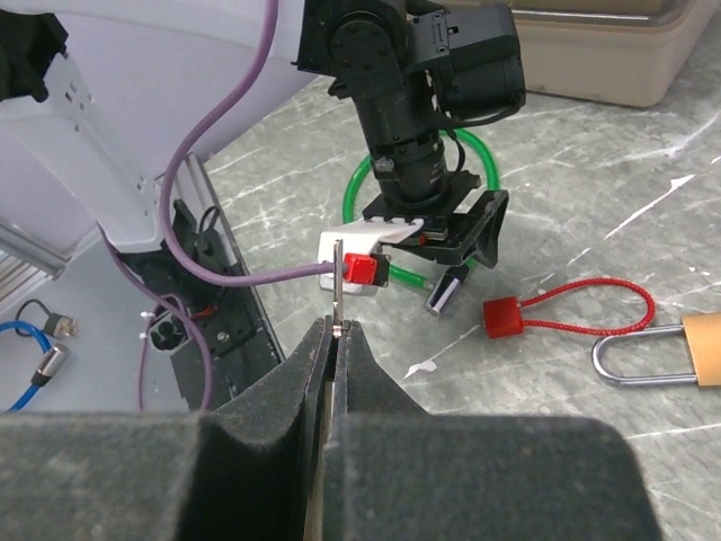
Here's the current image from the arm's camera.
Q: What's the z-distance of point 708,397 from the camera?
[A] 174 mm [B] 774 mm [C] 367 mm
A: C
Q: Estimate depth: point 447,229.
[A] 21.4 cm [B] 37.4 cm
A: B
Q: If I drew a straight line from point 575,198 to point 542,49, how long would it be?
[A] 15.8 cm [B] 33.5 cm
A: A
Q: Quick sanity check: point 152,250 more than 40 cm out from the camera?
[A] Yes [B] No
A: A
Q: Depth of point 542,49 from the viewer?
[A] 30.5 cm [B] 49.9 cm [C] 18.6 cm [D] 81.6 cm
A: B
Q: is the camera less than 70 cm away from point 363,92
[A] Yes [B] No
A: A
